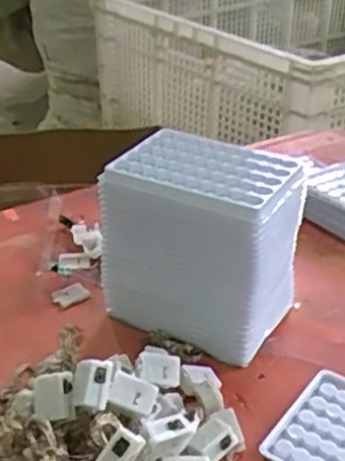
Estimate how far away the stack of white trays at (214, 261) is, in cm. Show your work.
Edge pixels: (218, 141), (218, 360)
Physical span ≈ 17.1 cm
Span in pixels = 360 - 141 = 219 px
Focal length ≈ 680 px
Distance from the camera = focal length · physical span / span in pixels = 680 · 17.1 / 219 = 53.1 cm
